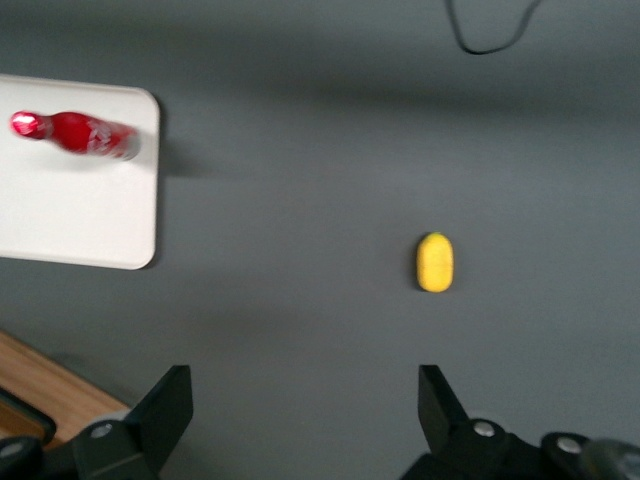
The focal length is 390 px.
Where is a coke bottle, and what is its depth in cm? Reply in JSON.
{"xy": [81, 134], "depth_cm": 44.4}
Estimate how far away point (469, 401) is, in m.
0.622
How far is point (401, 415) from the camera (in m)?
0.626
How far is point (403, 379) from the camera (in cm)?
61.7
